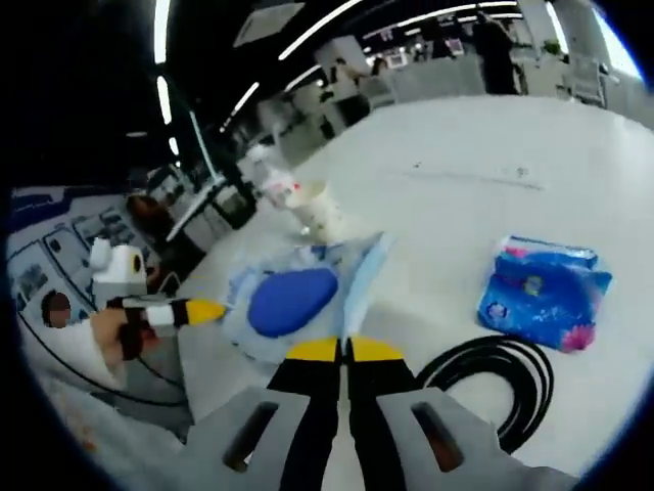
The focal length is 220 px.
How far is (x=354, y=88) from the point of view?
2.722 m

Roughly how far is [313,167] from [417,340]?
2.023 feet

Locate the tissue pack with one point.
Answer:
(544,293)

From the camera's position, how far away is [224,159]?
0.628 meters

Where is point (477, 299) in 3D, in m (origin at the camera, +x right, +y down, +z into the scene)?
(0.131, 0.055, 0.167)

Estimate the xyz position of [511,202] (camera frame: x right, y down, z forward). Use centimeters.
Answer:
(22.7, -4.9, 21.4)

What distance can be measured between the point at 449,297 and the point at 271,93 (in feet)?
15.667

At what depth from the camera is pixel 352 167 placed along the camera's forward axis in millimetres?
519

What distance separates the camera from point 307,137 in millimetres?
4180

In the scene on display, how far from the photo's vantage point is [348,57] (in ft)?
9.001

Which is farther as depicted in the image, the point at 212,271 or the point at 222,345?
the point at 212,271

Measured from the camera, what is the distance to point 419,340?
0.562 ft

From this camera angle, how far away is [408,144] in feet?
1.541

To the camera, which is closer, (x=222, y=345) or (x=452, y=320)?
(x=452, y=320)

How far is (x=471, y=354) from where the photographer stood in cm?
12.6

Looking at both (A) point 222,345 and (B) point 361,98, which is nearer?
(A) point 222,345

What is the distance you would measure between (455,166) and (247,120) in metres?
4.749

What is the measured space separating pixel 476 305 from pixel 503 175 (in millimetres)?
221
